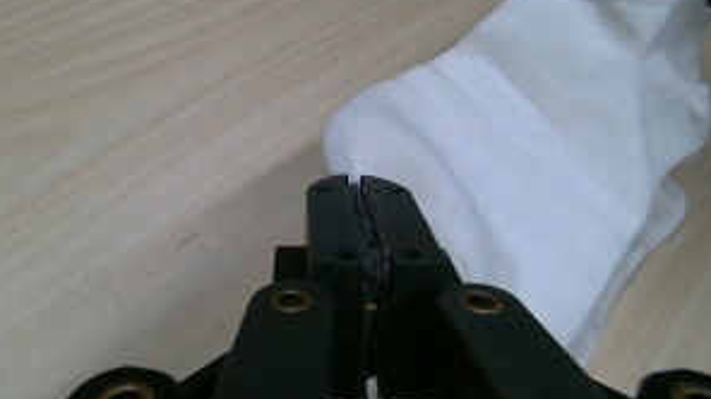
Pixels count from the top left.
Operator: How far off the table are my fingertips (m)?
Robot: The tool tip's height over the table is 0.061m.
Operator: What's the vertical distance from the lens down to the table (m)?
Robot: The lens's height over the table is 0.157m.
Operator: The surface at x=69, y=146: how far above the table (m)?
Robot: Measured up from the table, the surface at x=69, y=146 is at 0.000m.
